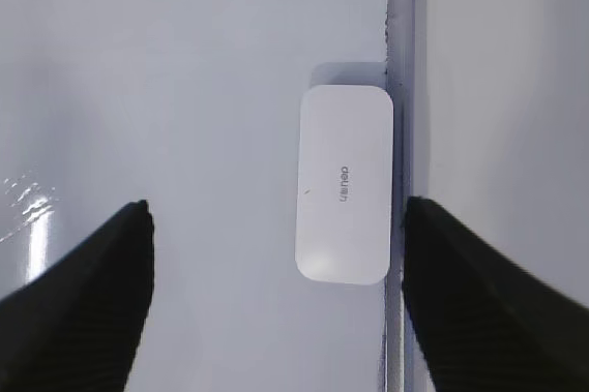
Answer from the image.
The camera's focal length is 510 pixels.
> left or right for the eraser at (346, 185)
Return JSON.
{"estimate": "right"}
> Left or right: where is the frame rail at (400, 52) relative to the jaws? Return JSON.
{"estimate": "right"}
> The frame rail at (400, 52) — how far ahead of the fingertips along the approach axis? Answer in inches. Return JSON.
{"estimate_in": 9.8}
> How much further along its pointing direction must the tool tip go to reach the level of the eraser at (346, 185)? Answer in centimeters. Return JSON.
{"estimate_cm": 18.3}
